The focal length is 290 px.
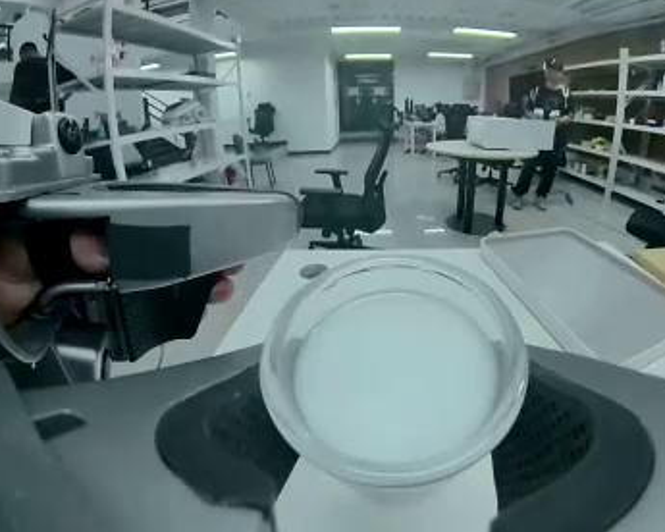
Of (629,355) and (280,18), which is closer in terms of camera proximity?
(629,355)

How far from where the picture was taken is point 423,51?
15.910ft

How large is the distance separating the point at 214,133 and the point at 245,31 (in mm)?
3173

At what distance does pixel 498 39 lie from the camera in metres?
4.26

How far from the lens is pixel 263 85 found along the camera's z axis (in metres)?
5.96

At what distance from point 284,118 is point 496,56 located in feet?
16.49

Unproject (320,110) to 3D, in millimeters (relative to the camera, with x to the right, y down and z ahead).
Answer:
(-371, -3405, 5934)

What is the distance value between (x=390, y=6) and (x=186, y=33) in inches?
142.12

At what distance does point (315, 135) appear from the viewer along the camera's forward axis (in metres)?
6.24

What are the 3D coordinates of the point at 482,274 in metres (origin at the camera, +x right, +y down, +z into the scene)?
(0.288, 0.026, 0.520)

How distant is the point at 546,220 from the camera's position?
7.935 ft

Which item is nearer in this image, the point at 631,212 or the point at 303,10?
the point at 631,212

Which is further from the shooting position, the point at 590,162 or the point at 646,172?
the point at 590,162

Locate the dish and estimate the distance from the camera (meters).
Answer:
(586, 290), 0.403 meters

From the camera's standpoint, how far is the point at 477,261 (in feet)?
1.86

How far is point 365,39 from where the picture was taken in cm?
497.5

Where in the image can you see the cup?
(392, 392)

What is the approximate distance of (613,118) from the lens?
233.7 centimetres

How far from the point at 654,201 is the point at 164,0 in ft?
30.25
